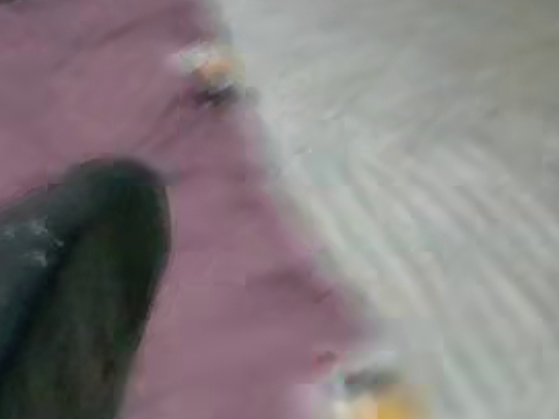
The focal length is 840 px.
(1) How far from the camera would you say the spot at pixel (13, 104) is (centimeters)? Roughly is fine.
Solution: 79
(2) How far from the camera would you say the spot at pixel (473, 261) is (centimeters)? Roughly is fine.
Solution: 64
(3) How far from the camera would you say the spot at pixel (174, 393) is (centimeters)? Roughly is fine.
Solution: 51
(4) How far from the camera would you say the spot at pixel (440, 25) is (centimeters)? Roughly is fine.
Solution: 97
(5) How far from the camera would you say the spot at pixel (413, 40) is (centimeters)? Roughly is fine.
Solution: 93
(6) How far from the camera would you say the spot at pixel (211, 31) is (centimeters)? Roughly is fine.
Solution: 92
